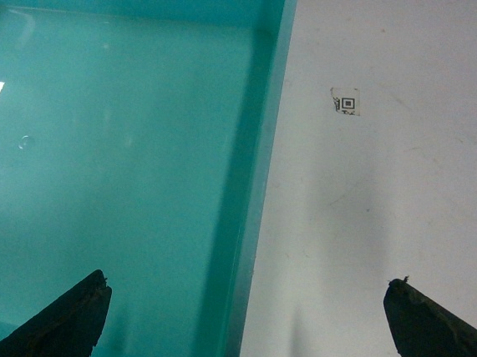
> How much farther forward along the approach axis is the small square marker at (347, 103) than the fingertips? I need it in cm. Roughly is fine. Digits only.
14
> Does reaching the small square marker at (347, 103) mean moving the hand left or right?
right
